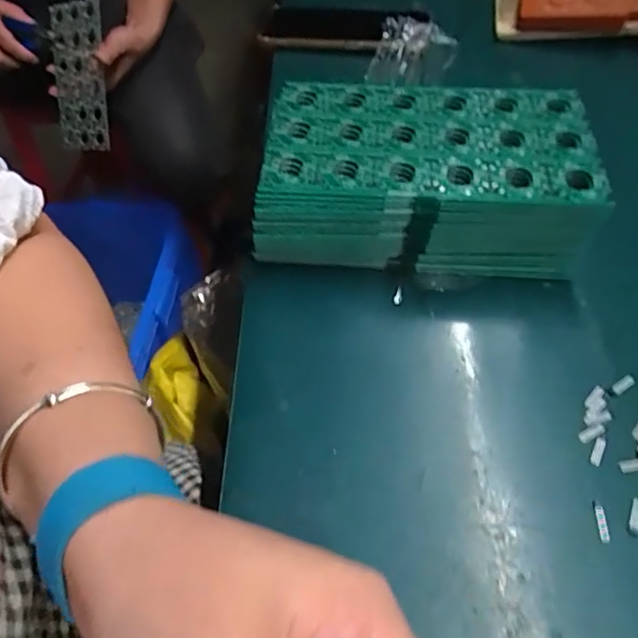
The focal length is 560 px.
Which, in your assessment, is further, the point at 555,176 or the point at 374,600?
the point at 555,176

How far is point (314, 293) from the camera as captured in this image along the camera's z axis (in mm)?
360

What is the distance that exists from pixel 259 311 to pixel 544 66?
0.407 meters

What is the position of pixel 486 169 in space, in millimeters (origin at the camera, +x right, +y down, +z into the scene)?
(102, -92, 341)

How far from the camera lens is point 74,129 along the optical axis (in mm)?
877

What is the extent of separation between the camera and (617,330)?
1.089 ft

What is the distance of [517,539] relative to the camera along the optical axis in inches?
10.17

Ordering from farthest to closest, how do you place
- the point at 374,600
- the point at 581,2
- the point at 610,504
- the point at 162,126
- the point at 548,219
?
the point at 162,126, the point at 581,2, the point at 548,219, the point at 610,504, the point at 374,600

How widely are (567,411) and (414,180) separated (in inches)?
6.16

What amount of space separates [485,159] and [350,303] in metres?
0.122

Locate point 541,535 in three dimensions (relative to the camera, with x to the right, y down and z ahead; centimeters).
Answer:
(10.4, 10.1, 25.9)

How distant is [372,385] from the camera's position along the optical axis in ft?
1.034

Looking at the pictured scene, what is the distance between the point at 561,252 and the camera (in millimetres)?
343

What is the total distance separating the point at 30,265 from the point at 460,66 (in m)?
0.452

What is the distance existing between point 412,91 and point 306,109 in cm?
7.7

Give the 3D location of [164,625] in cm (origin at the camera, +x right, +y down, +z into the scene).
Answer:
(-3.8, 7.6, 13.7)

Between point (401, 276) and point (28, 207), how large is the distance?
0.216 meters

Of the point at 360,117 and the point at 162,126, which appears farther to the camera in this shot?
the point at 162,126

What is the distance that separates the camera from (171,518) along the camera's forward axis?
0.545 feet

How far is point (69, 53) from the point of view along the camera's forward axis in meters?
0.852

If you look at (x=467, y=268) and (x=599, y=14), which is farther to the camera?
(x=599, y=14)

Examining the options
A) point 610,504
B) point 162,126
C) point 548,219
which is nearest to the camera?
point 610,504

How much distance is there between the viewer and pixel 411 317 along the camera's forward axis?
342mm
